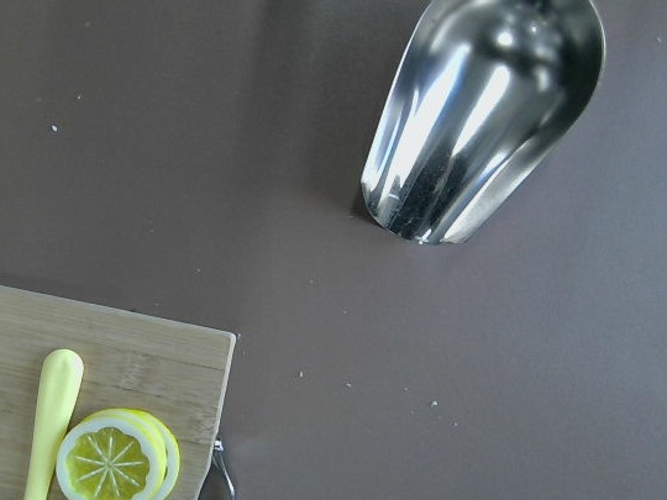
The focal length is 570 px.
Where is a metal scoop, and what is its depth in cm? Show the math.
Location: (482, 111)
Edges: (394, 79), (555, 142)
Apparent size = √((555 − 394)² + (142 − 79)²) = 173 px
Actual size ≈ 9.1 cm
Distance = focal length × actual size / apparent size = 570 × 9.1 / 173 = 30.0 cm
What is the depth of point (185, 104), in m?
0.335
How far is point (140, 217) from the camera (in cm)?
33.9
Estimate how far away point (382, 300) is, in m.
0.337
